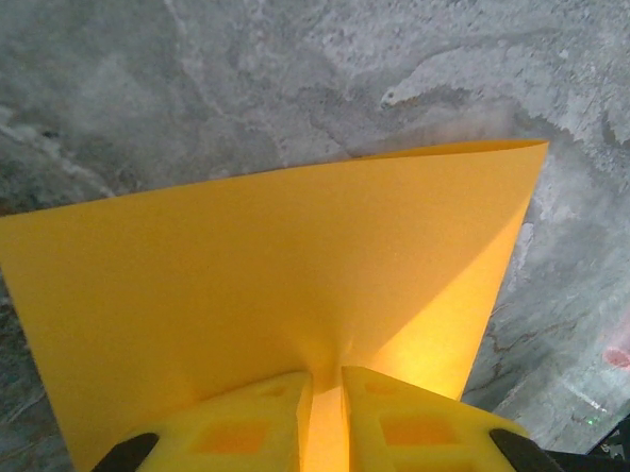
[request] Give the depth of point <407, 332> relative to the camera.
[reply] It's about 0.101 meters away.
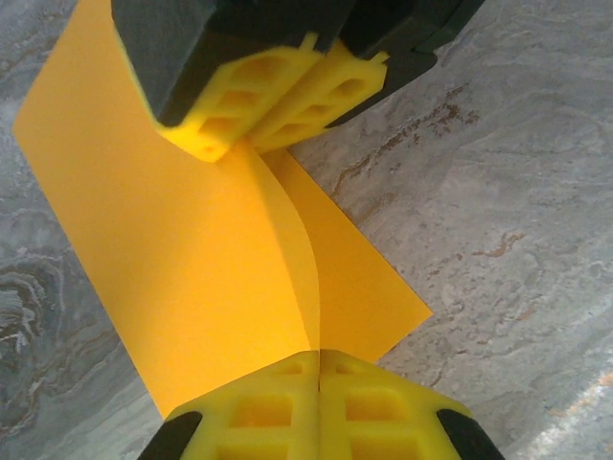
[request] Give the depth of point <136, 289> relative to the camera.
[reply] It's about 0.150 meters away.
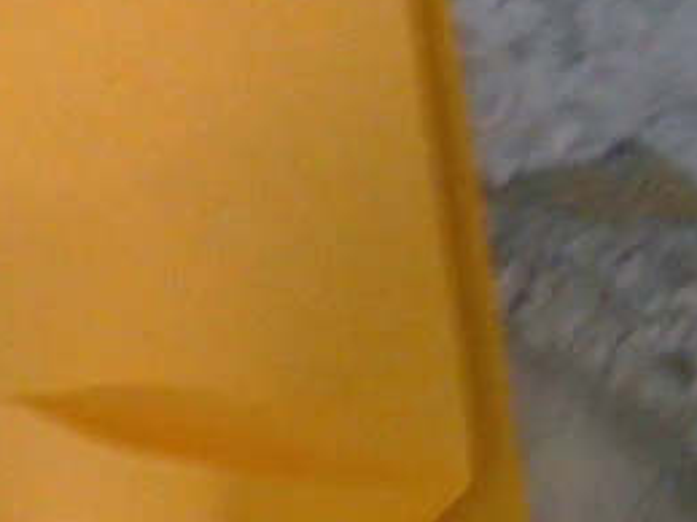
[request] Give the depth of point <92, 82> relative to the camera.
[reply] It's about 0.089 meters away.
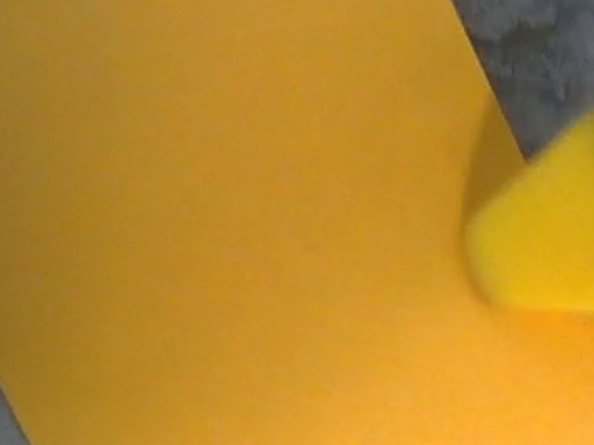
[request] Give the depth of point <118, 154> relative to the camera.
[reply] It's about 0.156 meters away.
